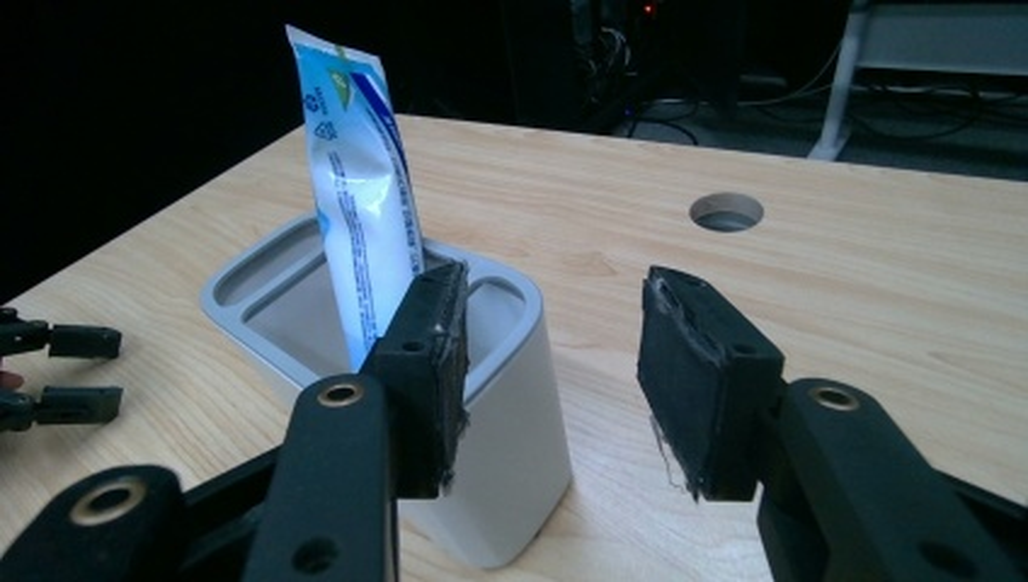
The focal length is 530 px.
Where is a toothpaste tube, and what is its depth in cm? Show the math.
Location: (355, 149)
Endpoints: (316, 200), (409, 180)
Apparent size = sqrt((409 - 316)^2 + (200 - 180)^2) = 95 px
Actual size: about 3.8 cm
Distance = focal length * actual size / apparent size = 530 * 3.8 / 95 = 21.2 cm
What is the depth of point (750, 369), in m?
0.072
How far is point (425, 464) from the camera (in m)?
0.078
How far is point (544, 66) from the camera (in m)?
1.633
